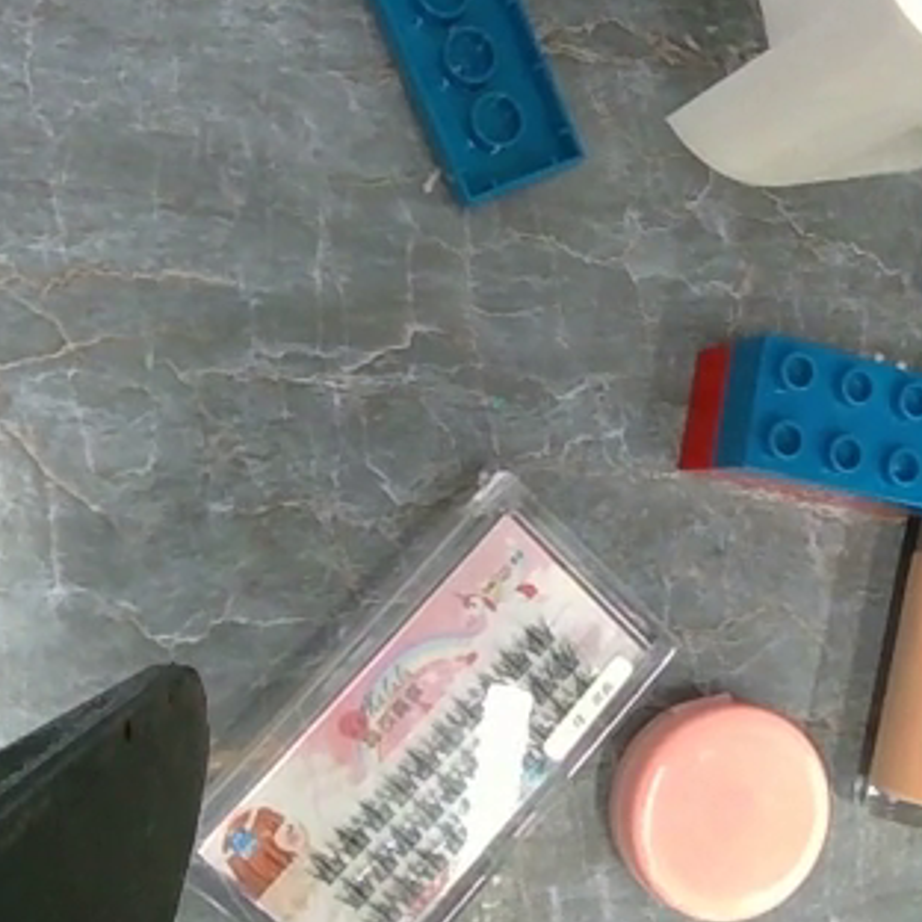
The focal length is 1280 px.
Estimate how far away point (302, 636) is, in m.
0.298
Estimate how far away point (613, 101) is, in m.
0.321
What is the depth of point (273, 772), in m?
0.294
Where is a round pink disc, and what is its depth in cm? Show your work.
Location: (716, 805)
Endpoints: (671, 906), (767, 713)
Span in pixels = √((767 − 671)² + (906 − 713)²) = 216 px
Actual span ≈ 5.3 cm
Depth = focal length × actual span ÷ span in pixels = 1280 × 5.3 ÷ 216 = 31.4 cm
